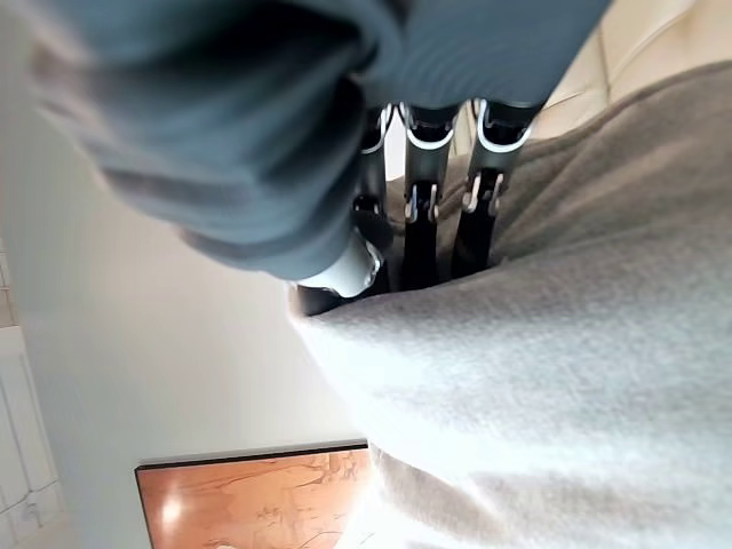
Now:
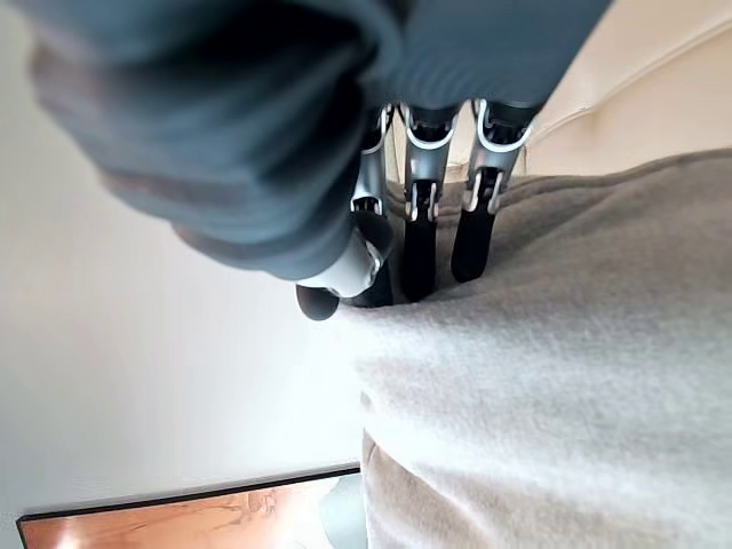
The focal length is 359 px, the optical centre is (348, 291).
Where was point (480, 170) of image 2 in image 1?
on the gripper
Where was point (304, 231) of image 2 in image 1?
on the gripper
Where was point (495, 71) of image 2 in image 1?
on the gripper
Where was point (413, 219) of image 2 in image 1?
moved
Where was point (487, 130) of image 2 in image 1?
on the gripper
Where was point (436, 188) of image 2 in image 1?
on the gripper
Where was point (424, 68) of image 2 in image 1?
on the gripper
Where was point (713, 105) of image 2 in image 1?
out of view
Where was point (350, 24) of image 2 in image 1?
on the gripper
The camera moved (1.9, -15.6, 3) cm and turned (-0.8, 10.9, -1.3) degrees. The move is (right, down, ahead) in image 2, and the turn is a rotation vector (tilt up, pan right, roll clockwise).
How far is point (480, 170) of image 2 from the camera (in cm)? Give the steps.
In image 1: it moves with the camera, so can't triangulate
Depth ≈ 11.2 cm
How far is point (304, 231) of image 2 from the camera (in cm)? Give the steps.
In image 1: it moves with the camera, so can't triangulate
Depth ≈ 7.0 cm
